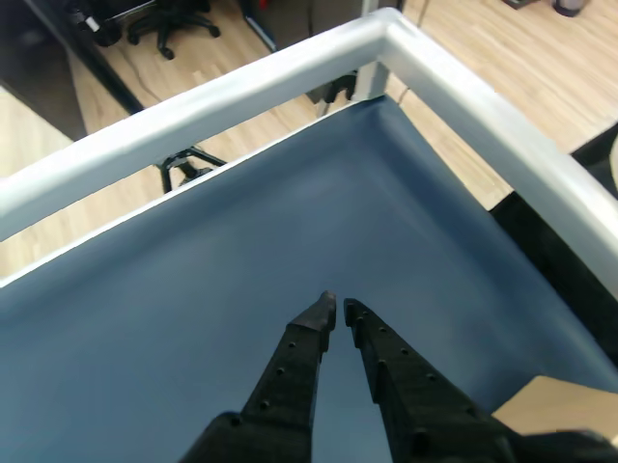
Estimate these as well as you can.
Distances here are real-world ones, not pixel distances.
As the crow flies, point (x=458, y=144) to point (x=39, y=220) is 1471 mm.
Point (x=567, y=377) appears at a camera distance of 198 mm.
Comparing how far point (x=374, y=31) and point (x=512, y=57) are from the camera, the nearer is point (x=374, y=31).
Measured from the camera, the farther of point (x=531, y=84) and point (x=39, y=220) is point (x=531, y=84).
